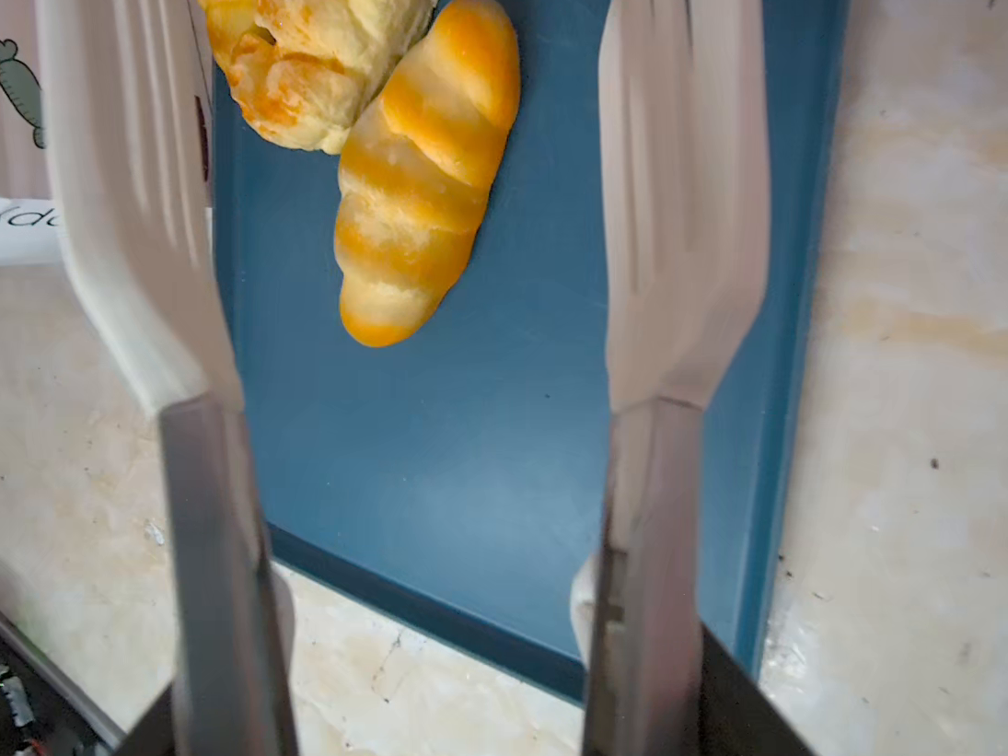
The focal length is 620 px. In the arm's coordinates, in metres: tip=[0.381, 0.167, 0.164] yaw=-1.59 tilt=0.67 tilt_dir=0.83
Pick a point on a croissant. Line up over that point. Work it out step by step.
Croissant: pixel (422, 156)
Spot straight below the gripper: (655, 422)
Offset right in the picture ≈ -0.072 m
Offset up in the picture ≈ 0.090 m
Picture right, in the arm's axes = (cos(yaw), sin(yaw)) = (cos(-1.59), sin(-1.59)) = (-0.019, -1.000)
Picture up, in the arm's axes = (-sin(yaw), cos(yaw)) = (1.000, -0.019)
Move = offset right × picture right + offset up × picture up = -0.072 × (-0.019, -1.000) + 0.090 × (1.000, -0.019) = (0.091, 0.070) m
Target = tip + move = (0.381, 0.167) + (0.091, 0.070) = (0.472, 0.237) m
Length of the move = √(0.091² + 0.070²) = 0.115 m
Lined up before the move (within 0.02 m)? 0.115 ≥ 0.02, so no
